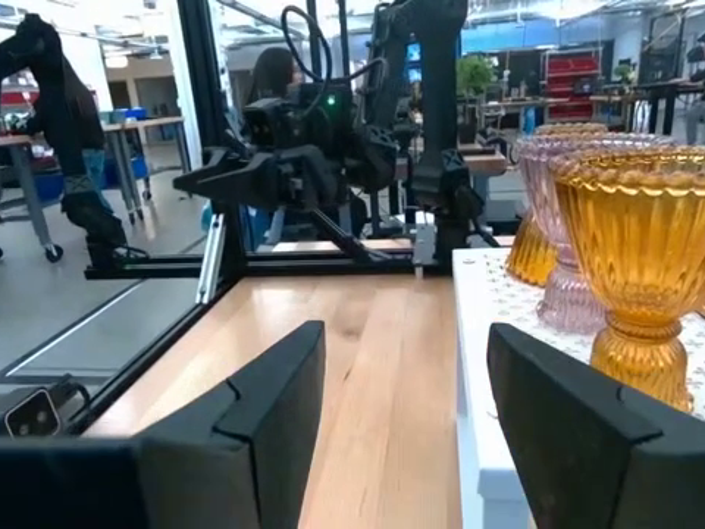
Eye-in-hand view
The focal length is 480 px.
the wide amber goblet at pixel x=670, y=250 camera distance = 14cm
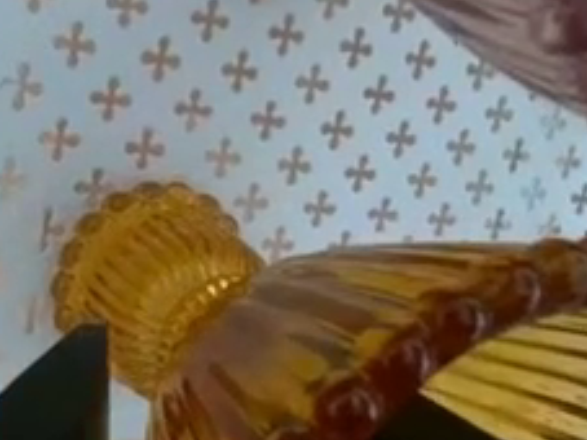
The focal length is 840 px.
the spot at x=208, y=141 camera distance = 15cm
